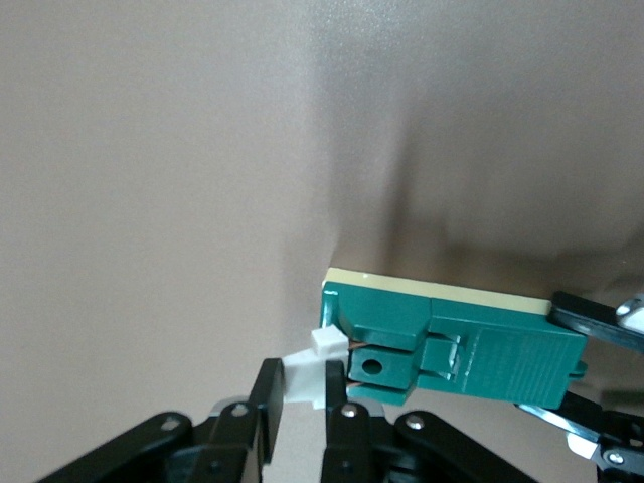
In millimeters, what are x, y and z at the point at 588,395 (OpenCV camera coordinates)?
(139, 81, 203)

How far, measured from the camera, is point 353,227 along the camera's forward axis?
0.193m

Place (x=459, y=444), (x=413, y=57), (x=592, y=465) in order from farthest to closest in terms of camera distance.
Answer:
(x=592, y=465)
(x=413, y=57)
(x=459, y=444)

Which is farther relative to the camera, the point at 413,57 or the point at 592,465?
the point at 592,465

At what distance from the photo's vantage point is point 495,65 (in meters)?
0.156

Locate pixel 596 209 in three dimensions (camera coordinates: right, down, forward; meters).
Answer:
(0.119, -0.015, 0.168)

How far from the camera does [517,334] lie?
166 millimetres

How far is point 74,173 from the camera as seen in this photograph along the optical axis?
21.2cm

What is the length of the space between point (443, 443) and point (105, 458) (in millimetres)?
84

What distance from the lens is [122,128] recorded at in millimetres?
197

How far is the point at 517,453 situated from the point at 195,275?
21.4 cm

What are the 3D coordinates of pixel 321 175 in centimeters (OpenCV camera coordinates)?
(-0.2, -3.2, 18.6)

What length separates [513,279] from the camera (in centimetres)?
18.7

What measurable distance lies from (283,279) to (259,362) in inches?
2.40

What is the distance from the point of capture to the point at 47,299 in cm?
25.1

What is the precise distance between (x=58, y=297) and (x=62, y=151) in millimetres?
98

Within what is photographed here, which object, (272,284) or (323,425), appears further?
(323,425)

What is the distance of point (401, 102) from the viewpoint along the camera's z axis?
0.549 feet

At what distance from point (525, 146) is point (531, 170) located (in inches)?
0.43

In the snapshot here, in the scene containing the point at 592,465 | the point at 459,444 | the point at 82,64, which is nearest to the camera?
the point at 459,444

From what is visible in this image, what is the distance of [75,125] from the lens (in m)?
0.202

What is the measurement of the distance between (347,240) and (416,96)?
74 millimetres
